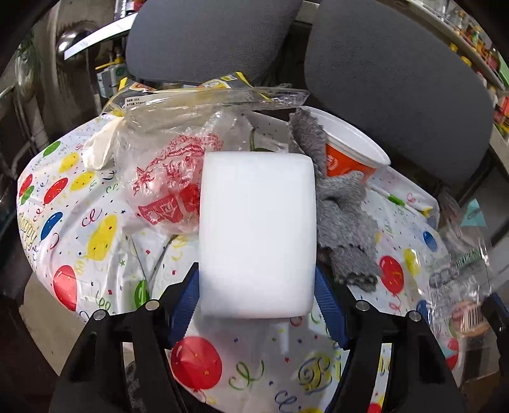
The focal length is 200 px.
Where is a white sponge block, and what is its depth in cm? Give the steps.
Position in the image: (257, 248)
Opposite edges: (199, 234), (316, 236)
Size in pixels = √((316 − 199)² + (236 − 234)²) = 117 px
True size ≈ 6.7 cm
Depth = focal length × true size ÷ size in pixels = 200 × 6.7 ÷ 117 = 11.5 cm
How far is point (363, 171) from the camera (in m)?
0.201
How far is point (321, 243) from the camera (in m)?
0.152
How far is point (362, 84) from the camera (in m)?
0.216
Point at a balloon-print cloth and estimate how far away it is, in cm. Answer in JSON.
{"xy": [89, 250], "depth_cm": 12.8}
